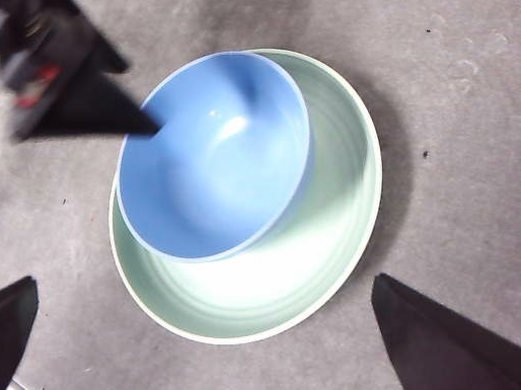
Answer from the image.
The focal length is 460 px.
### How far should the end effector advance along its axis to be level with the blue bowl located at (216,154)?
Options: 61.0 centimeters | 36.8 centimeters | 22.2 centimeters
22.2 centimeters

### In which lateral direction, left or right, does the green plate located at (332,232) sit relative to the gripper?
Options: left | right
right

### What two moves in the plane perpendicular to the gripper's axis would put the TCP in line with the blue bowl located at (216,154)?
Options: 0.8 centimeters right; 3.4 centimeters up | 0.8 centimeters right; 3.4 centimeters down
0.8 centimeters right; 3.4 centimeters down

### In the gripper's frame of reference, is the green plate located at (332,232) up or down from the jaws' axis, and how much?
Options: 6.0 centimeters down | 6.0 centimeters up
6.0 centimeters down

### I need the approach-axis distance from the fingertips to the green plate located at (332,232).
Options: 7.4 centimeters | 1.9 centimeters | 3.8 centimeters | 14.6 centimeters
14.6 centimeters

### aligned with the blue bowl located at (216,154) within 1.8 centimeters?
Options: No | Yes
No

